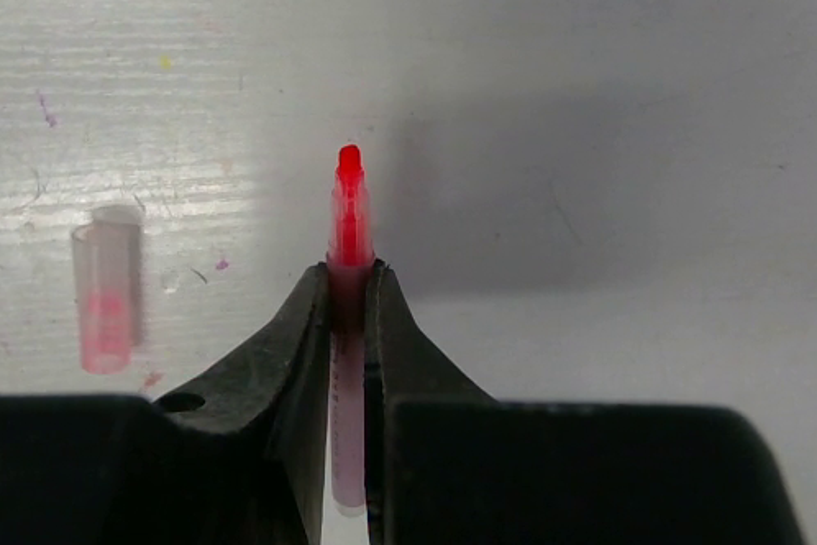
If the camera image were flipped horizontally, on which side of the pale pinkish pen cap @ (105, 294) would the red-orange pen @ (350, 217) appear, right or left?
left

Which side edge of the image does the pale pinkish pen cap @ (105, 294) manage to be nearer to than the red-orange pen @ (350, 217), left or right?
left

